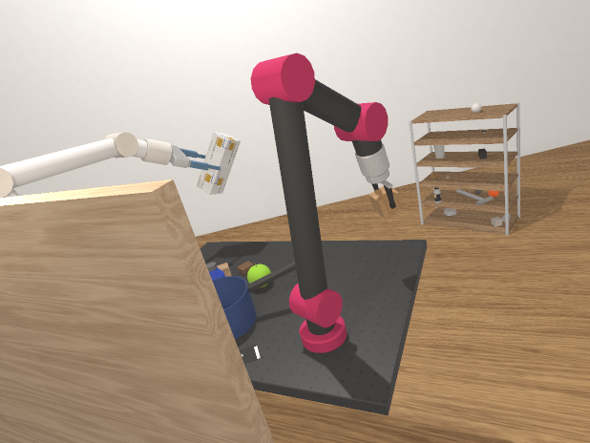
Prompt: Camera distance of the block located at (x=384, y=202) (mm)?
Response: 969 millimeters

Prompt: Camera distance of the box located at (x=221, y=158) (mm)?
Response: 1330 millimeters

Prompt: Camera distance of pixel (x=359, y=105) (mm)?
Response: 837 millimeters

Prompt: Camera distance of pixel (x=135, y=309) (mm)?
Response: 295 millimeters

